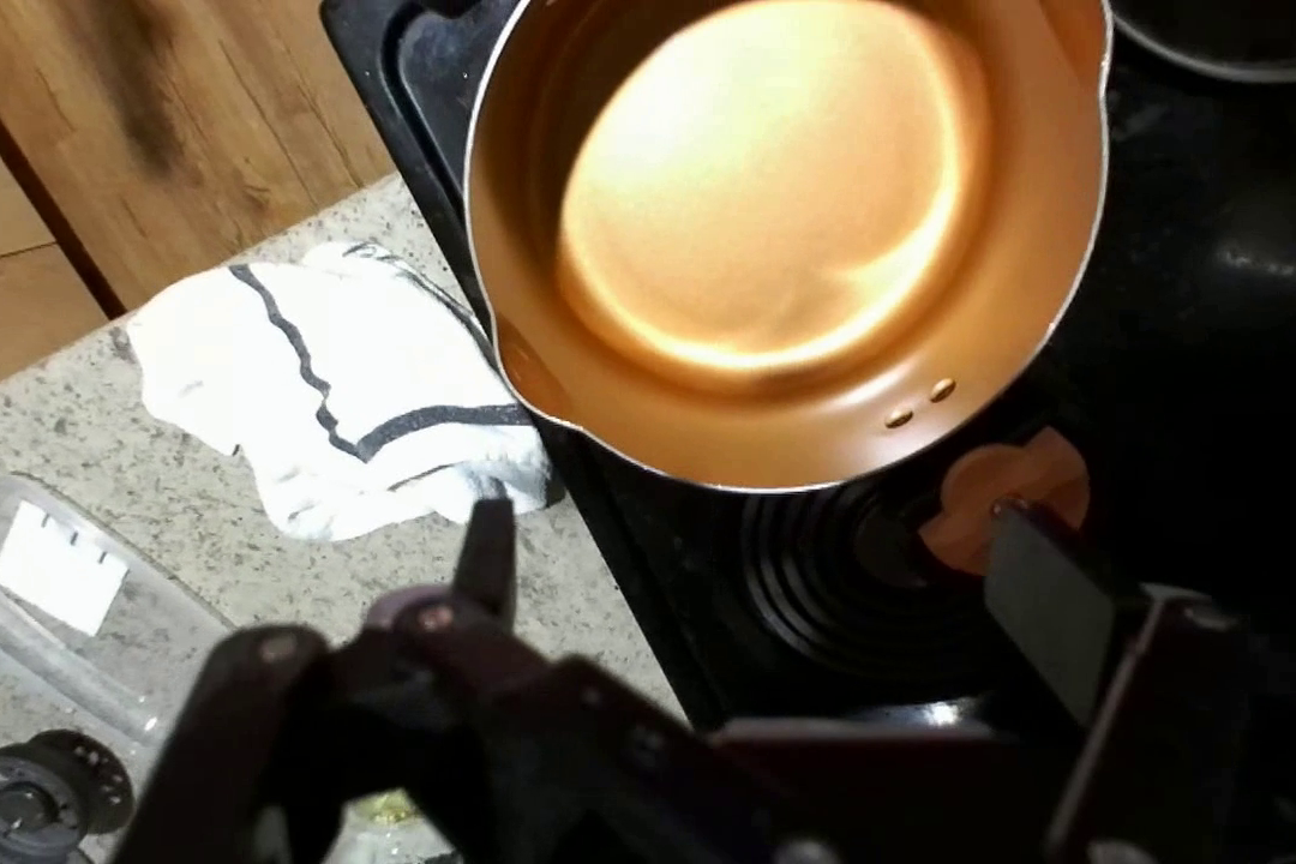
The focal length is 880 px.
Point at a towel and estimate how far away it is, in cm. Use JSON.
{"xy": [388, 371], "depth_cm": 51.5}
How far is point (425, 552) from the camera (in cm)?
61.3
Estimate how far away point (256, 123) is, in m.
1.438
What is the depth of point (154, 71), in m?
1.420
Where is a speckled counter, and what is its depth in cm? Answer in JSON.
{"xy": [196, 499], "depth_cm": 61.3}
